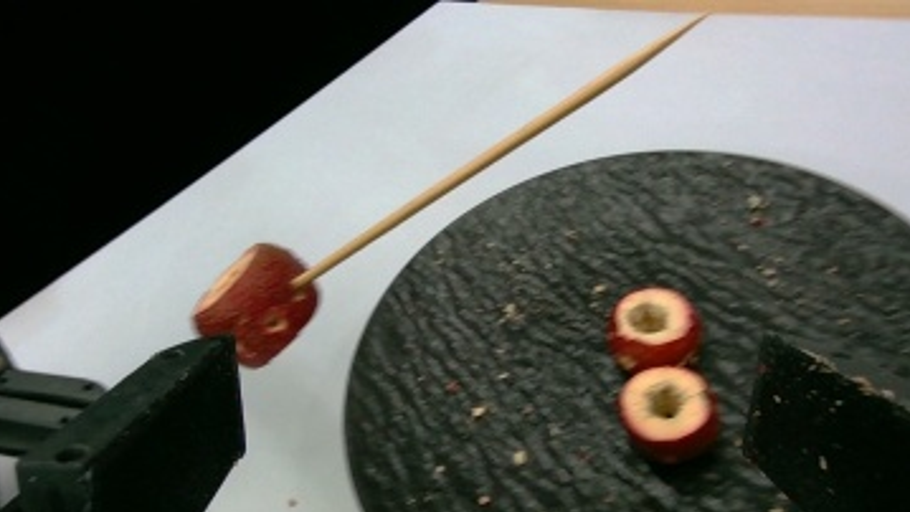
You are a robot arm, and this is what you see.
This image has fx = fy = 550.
To reach the horizontal middle of the picture, the small red fruit near column 655, row 323 must slide left.
Toward the small red fruit near column 655, row 323, the red cored fruit near column 670, row 411 must move in the image in this vertical direction: up.
